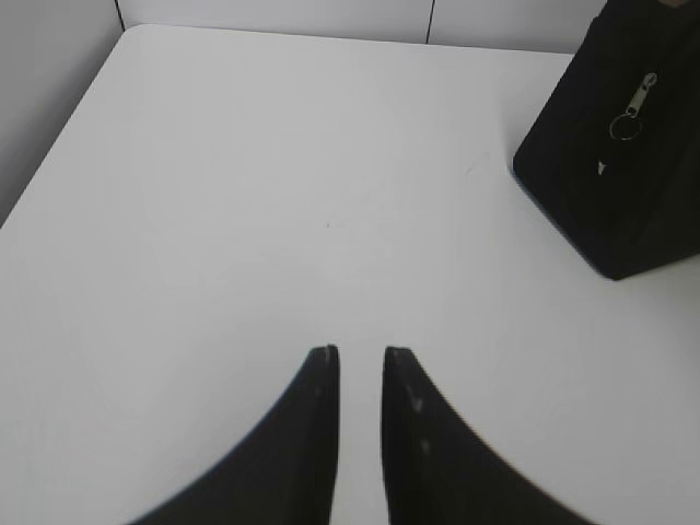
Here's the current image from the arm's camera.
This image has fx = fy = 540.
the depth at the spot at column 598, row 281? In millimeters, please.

452 millimeters

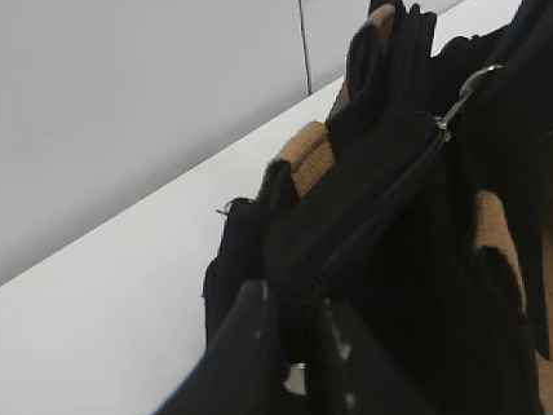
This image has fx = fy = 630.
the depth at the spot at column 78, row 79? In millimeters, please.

437 millimeters

